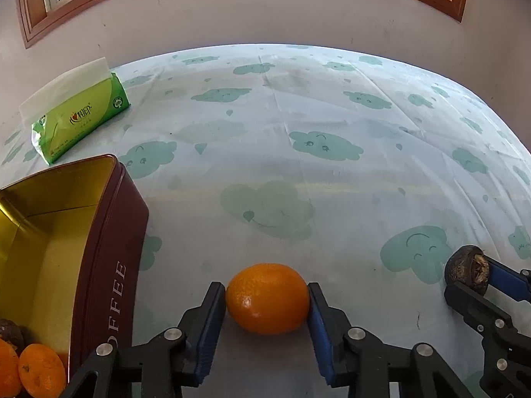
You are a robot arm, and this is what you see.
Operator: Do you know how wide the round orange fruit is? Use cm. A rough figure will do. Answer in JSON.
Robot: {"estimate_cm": 4}
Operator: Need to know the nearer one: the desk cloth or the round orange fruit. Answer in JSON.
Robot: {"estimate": "round orange fruit"}
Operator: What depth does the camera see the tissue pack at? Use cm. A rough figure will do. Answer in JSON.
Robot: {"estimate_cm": 20}
